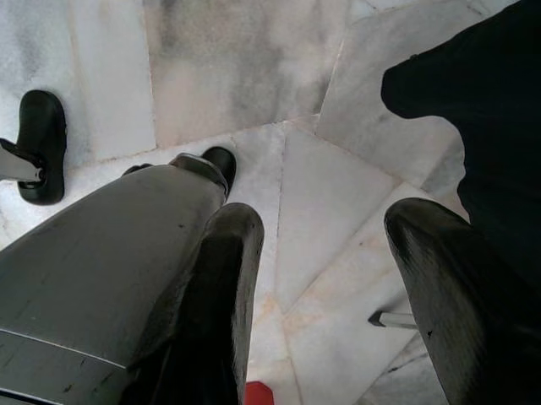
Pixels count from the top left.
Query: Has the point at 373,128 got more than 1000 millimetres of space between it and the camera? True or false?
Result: False.
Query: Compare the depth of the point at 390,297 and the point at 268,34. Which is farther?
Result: point at 390,297
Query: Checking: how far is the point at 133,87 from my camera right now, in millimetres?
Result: 570
